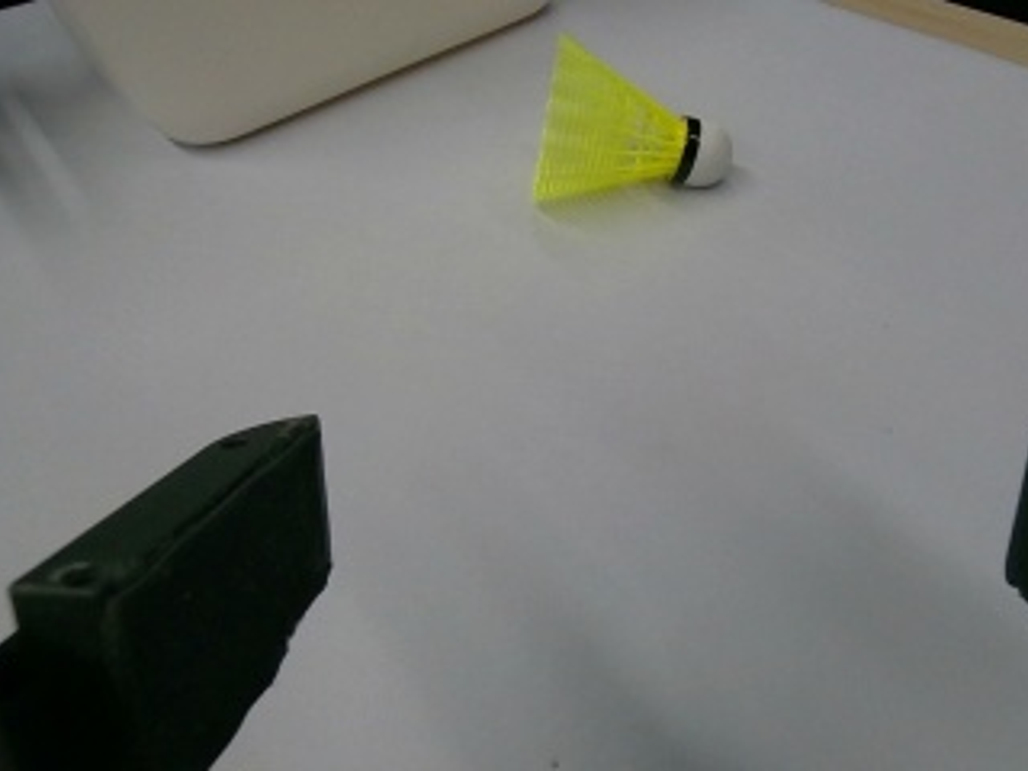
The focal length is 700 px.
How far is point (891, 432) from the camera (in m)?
0.207
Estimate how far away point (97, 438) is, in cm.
22.8
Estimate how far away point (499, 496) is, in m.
0.203
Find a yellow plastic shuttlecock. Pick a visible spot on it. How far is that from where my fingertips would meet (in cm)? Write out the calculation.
Where the fingertips would meet: pixel (651, 439), depth ≈ 11.2 cm
Yellow plastic shuttlecock: pixel (618, 142), depth ≈ 27.5 cm
Ahead = object depth - fingertip depth = 27.5 - 11.2 = 16.3 cm
Right of the fingertips ≈ 0.0 cm
Down from the fingertips ≈ -10.5 cm
Total distance = √(ahead² + right² + down²) = √(16.3² + 0.0² + (-10.5)²) = 19.4 cm
